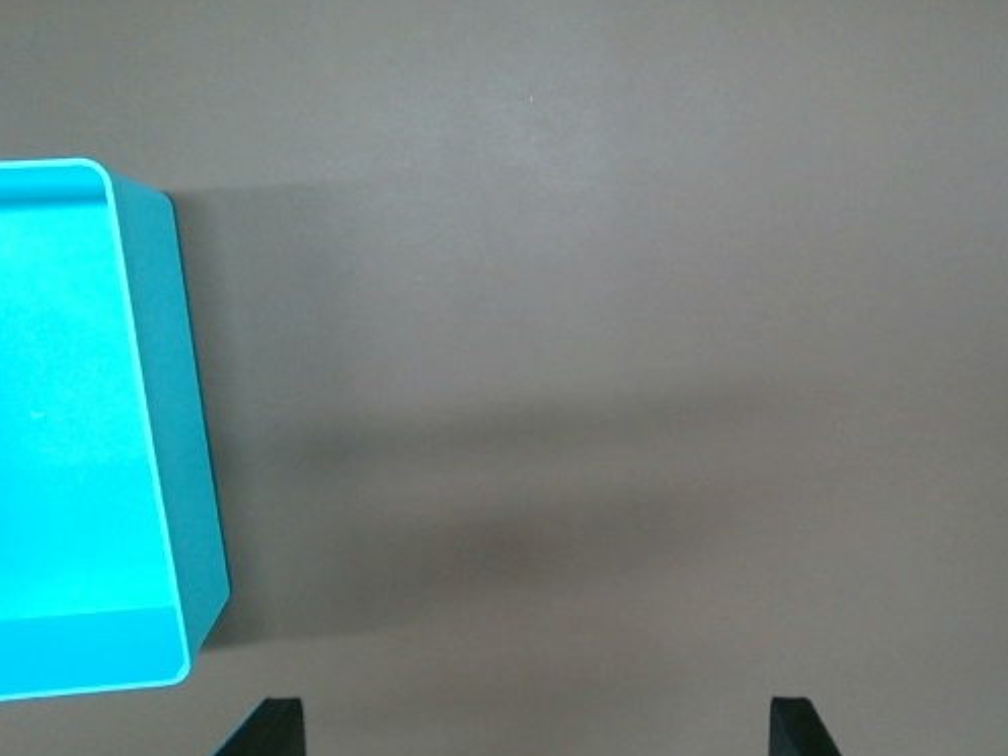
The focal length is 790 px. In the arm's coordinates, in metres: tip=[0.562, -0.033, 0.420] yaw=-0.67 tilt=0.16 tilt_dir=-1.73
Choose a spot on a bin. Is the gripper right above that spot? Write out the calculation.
Bin: pixel (167, 385)
Where the gripper would land: (529, 369)
Gap right in the image ≈ -0.232 m
Gap up in the image ≈ 0.009 m, ignoring height (the point only appears below the landing spot because of the viewpoint)
Image right, in the arm's axes = (cos(yaw), sin(yaw)) = (cos(-0.67), sin(-0.67)) = (0.784, -0.621)
Image up, in the arm's axes = (-sin(yaw), cos(yaw)) = (0.621, 0.784)
Move = gap right × image right + gap up × image up = -0.232 × (0.784, -0.621) + 0.009 × (0.621, 0.784) = (-0.176, 0.151) m
Target = tip + move = (0.562, -0.033) + (-0.176, 0.151) = (0.386, 0.118) m
Distance to move = √((-0.176)² + 0.151²) = 0.232 m
Lined up (within 0.02 m)? 0.232 ≥ 0.02, so no
